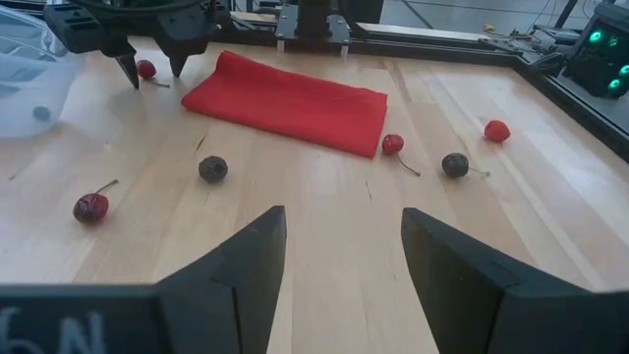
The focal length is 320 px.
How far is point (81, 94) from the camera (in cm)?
38.3
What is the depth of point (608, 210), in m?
0.31
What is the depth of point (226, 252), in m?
0.07
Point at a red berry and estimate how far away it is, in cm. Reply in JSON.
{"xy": [391, 142], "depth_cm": 33.2}
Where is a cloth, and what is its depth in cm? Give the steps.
Pixel: (324, 112)
Edges: (205, 80), (381, 128)
Apparent size = √((381 - 205)² + (128 - 80)²) = 182 px
Physical size ≈ 22.5 cm
Depth = focal length · physical size / apparent size = 320 · 22.5 / 182 = 39.6 cm
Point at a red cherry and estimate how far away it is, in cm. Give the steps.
Pixel: (496, 129)
Edges: (485, 131), (509, 131)
Apparent size = 509 - 485 = 24 px
Physical size ≈ 2.7 cm
Depth = focal length · physical size / apparent size = 320 · 2.7 / 24 = 36.0 cm
